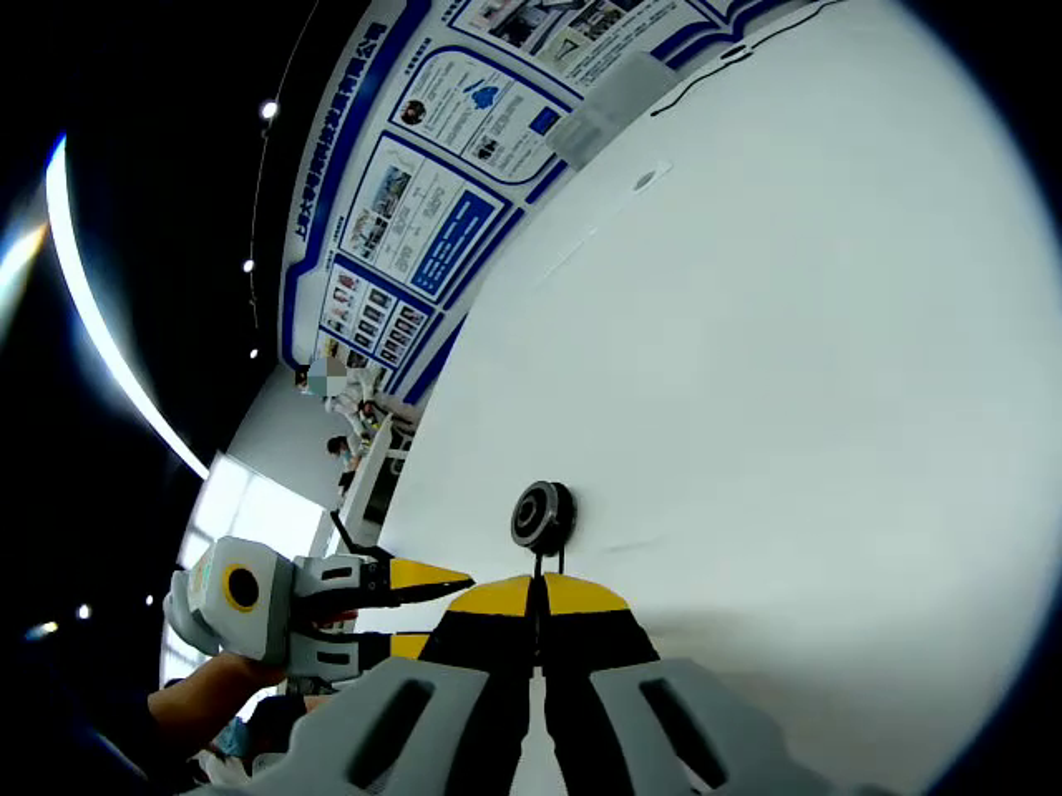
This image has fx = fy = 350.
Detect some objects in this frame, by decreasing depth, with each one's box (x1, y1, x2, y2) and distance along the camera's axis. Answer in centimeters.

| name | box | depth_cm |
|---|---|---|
| blue and white poster | [317, 259, 428, 368] | 299.3 |
| blue and white poster | [340, 136, 508, 298] | 215.7 |

